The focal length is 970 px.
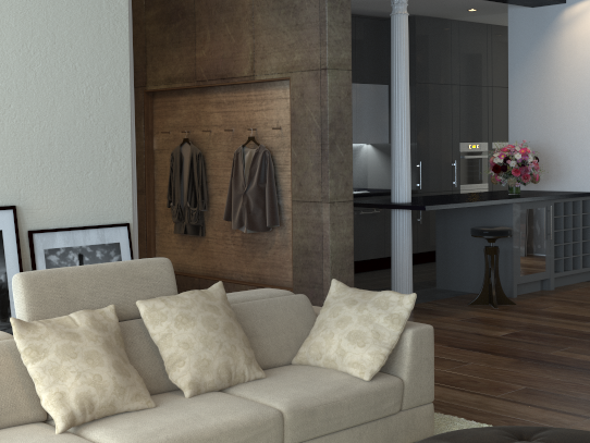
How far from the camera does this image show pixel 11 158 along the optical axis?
18.0 feet

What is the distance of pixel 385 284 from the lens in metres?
10.1

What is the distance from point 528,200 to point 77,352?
6.23 m

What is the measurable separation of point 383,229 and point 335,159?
13.1 ft

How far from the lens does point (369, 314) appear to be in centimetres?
462

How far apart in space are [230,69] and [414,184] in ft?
13.8

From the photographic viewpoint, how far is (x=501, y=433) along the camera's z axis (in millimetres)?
3704

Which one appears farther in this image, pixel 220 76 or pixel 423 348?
pixel 220 76

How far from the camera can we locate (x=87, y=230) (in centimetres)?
583

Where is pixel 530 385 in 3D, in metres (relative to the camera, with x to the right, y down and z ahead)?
(1.41, 0.98, 5.88)

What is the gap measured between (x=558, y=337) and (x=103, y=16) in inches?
159

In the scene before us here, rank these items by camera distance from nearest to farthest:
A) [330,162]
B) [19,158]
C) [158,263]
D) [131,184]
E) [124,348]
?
[124,348] < [158,263] < [19,158] < [131,184] < [330,162]

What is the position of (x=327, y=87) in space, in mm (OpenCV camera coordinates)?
(241, -1009, 7246)

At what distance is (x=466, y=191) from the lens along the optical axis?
1230 cm

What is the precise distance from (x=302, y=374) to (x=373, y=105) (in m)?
7.49

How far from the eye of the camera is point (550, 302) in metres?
8.92

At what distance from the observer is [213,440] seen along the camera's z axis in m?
3.74

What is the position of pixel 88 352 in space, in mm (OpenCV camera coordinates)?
(-823, 521, 3846)

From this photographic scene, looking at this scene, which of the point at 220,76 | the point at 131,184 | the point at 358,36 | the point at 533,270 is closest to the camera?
the point at 131,184

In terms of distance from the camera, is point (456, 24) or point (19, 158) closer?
point (19, 158)

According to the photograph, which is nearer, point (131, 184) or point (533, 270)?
point (131, 184)

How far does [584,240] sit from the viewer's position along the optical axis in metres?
10.1

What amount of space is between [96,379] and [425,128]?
8.42 meters
